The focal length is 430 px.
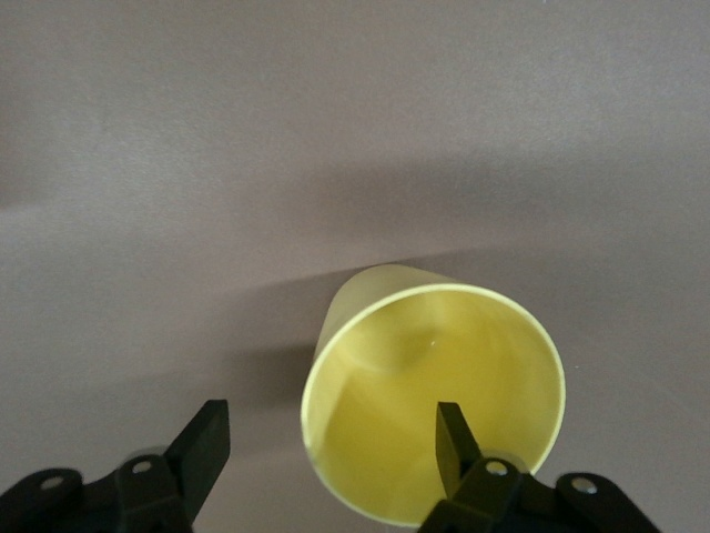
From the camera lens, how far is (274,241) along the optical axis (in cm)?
18.3

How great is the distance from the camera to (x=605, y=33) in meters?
0.181

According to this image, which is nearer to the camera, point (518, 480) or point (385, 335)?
point (518, 480)

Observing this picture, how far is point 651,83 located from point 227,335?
0.216m

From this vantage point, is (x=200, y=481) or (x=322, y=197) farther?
(x=322, y=197)

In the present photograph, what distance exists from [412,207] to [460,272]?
3.8 centimetres

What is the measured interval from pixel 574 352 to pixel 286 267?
14.4 cm

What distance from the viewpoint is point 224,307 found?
18.6 cm

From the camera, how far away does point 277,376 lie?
19.5 centimetres

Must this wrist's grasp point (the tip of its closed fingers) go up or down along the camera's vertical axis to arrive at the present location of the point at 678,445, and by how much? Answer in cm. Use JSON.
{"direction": "down", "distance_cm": 3.0}

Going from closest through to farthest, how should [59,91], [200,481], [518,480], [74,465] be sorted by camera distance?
[518,480] → [200,481] → [59,91] → [74,465]

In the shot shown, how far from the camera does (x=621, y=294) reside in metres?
0.205

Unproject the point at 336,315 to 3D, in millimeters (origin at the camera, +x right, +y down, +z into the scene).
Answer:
(-7, 14, 139)

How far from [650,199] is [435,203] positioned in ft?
0.336

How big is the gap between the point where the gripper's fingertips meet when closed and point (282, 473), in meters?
0.059

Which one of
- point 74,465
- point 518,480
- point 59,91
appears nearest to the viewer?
point 518,480

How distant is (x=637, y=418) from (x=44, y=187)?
29.4cm

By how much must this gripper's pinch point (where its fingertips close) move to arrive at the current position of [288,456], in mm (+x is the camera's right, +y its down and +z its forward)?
(-23, 26, 39)

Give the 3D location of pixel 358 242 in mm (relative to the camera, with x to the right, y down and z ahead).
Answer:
(0, -12, 187)

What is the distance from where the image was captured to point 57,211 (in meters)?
0.172

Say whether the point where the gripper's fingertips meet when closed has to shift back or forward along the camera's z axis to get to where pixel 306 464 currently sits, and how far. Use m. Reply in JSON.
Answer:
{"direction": "forward", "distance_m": 0.041}

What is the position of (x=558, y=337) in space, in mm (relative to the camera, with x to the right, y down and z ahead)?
(96, 32, 206)

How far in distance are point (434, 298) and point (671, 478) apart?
17.2cm

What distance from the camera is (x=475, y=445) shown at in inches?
4.88

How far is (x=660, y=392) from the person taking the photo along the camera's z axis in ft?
0.715

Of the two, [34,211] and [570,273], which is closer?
[34,211]

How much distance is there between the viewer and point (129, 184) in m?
0.172
